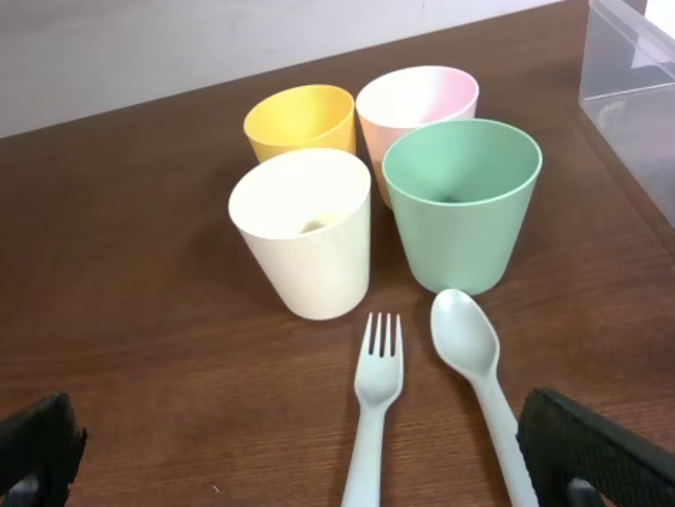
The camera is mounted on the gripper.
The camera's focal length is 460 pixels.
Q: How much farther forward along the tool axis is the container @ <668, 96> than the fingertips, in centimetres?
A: It's 19.9 cm.
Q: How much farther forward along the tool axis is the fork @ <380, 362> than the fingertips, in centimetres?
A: It's 13.1 cm.
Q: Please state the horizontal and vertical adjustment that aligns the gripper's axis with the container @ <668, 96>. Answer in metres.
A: Move the gripper 0.204 m to the right and 0.038 m up.
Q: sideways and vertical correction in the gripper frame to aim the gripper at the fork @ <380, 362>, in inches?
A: To line the gripper up with the fork @ <380, 362> in its own frame, it should move 1.6 in to the right and 3.7 in down.
